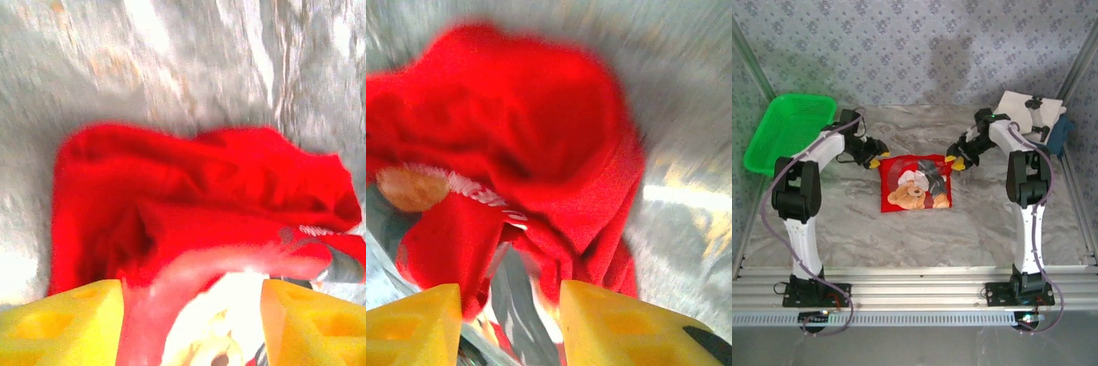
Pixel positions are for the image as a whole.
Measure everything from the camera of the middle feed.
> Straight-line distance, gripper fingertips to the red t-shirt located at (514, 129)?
I estimate 0.060 m.
